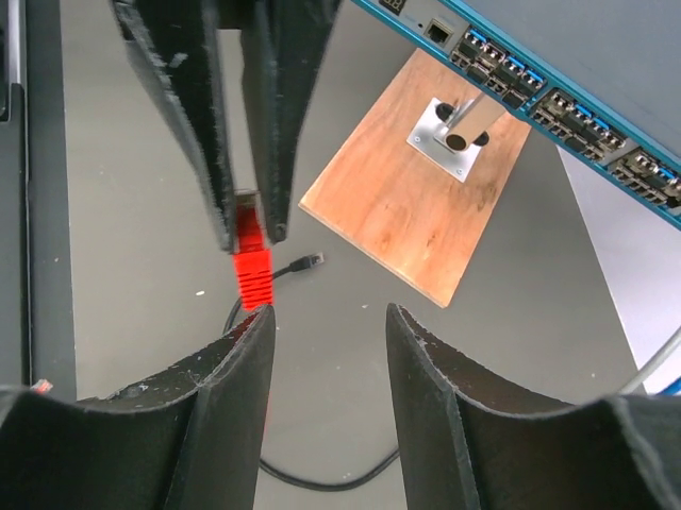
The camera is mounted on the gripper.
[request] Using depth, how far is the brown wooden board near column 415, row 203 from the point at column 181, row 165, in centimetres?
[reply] 29.1 cm.
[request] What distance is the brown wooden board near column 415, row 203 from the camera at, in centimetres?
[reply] 54.7 cm.
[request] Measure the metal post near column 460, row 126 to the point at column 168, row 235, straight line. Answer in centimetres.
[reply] 36.2 cm.
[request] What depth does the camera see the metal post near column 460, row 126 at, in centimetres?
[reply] 50.5 cm.
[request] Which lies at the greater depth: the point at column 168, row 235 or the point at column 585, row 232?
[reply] The point at column 585, row 232.
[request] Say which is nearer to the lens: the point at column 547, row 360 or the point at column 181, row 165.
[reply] The point at column 181, row 165.
